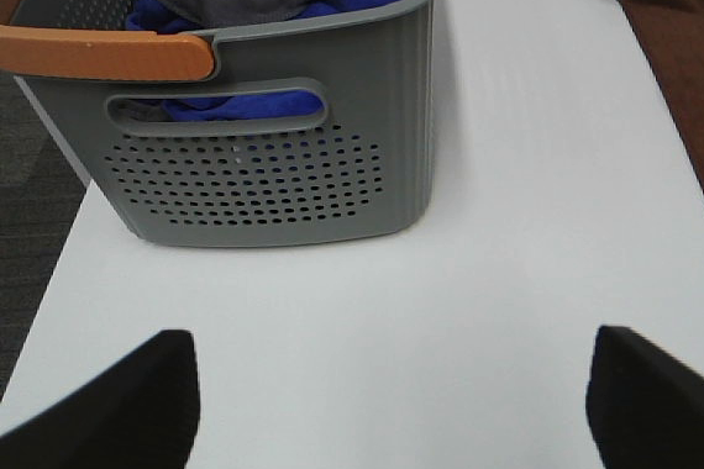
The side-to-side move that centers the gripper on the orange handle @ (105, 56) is 0.139m left.
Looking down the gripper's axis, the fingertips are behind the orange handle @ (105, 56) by 0.211m.
